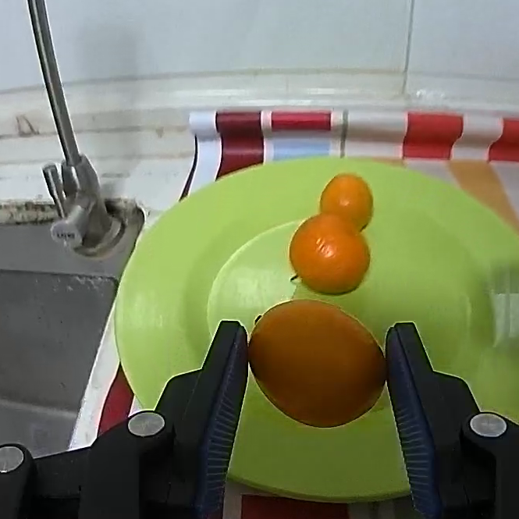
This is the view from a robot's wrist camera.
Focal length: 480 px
Q1. If I pad the canvas so the tap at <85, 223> ends up centred, which side needs no padding, left or right?
A1. Right.

Q2. If this photo were rotated a quarter turn anticlockwise, which part would the tap end up in, bottom or top?
A2. Bottom.

Q3. Does reaching the smooth orange fruit at <314, 360> with the camera take a longer move than reaching the tap?
A3. No.

Q4. If the arm reached for the image centre instead of the green plate at <445, 259>, which way would it be off from the green plate at <445, 259>, right or left?
A4. Left.

Q5. Suppose a cable pulls the smooth orange fruit at <314, 360> and the tap toward the lens at the same speed. Does the tap arrive first?
A5. No.

